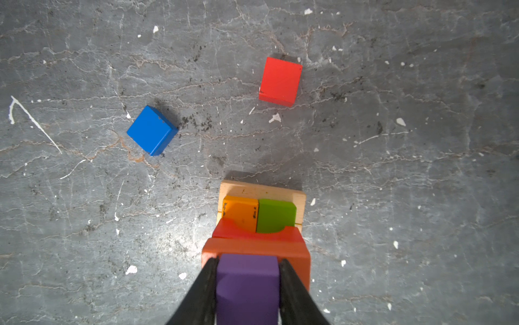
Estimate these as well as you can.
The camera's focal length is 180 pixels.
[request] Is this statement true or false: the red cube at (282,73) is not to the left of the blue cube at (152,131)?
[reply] true
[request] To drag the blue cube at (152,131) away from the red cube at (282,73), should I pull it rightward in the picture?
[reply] no
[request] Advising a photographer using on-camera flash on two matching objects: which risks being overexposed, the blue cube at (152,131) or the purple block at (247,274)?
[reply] the purple block
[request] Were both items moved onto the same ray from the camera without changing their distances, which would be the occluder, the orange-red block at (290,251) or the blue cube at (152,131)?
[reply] the orange-red block
